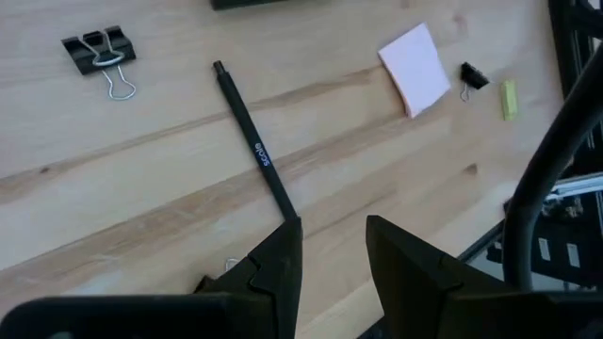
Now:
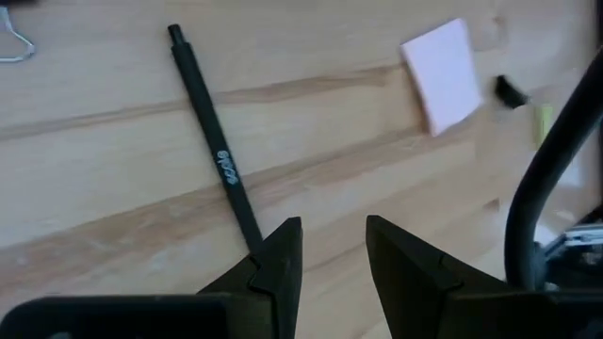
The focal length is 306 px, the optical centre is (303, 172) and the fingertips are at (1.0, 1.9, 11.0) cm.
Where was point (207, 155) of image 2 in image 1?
[247, 147]
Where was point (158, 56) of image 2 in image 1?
[209, 84]
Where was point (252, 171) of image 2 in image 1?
[279, 156]
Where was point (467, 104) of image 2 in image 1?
[438, 91]
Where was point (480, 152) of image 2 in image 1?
[454, 126]
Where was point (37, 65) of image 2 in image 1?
[137, 99]
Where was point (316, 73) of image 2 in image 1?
[316, 80]
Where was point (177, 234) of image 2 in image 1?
[233, 204]
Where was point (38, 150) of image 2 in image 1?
[141, 154]
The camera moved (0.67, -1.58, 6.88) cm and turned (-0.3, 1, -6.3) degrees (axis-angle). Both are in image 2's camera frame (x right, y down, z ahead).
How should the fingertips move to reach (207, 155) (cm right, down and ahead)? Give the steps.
Match in image 1: (247, 147)
Lens distortion: small
Without the rotation = (247, 147) rotated by (0.3, -1, 6.3) degrees = (245, 139)
Disparity in x = 245 − 207 = 38 px
Pixels from centre = 245 − 303 = -58 px
Depth = (focal length × move right − pixels from centre × move ahead) ÷ disparity = (306 × 0.67 − (-58) × 6.88) ÷ 38 = (205.02 − (-399.04)) ÷ 38 = 604.06 ÷ 38 = 15.9 cm
Right of the camera = (x − centre x) × depth ÷ focal length = (207 − 303) × 15.9 ÷ 306 = -5.0 cm
Down from the camera = (y − centre y) × depth ÷ focal length = (155 − 172) × 15.9 ÷ 306 = -0.9 cm
Offset = (right, down, depth) − fingertips = (-5.0, -0.9, 15.9) − (1.0, 1.9, 11.0) = (-6.0, -2.8, 4.9) cm
Between the fingers? no
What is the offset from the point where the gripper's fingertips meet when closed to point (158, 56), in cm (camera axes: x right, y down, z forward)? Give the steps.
Match in image 1: (209, 84)
Lens distortion: small
Without the rotation = (209, 84) rotated by (0.3, -1, 6.3) degrees = (213, 72)
Disparity in x = 213 − 158 = 55 px
Pixels from centre = 213 − 303 = -90 px
Depth = (focal length × move right − pixels from centre × move ahead) ÷ disparity = (306 × 0.67 − (-90) × 6.88) ÷ 55 = (205.02 − (-619.2)) ÷ 55 = 824.22 ÷ 55 = 15.0 cm
Right of the camera = (x − centre x) × depth ÷ focal length = (158 − 303) × 15.0 ÷ 306 = -7.1 cm
Down from the camera = (y − centre y) × depth ÷ focal length = (56 − 172) × 15.0 ÷ 306 = -5.7 cm
Offset = (right, down, depth) − fingertips = (-7.1, -5.7, 15.0) − (1.0, 1.9, 11.0) = (-8.1, -7.6, 4.0) cm
Between the fingers? no
